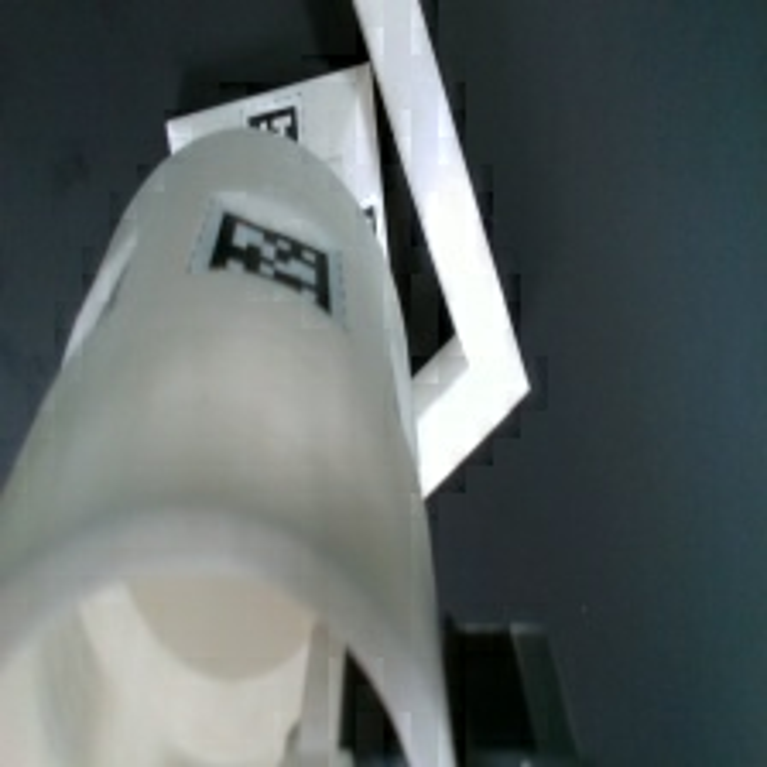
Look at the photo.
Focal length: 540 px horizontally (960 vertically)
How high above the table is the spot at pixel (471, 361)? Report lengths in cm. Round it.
3 centimeters
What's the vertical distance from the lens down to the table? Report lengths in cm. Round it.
25 centimeters
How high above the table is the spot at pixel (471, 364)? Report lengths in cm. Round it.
3 centimeters
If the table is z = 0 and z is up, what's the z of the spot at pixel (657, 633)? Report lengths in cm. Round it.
0 centimeters
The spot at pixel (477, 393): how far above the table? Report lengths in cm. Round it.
3 centimeters
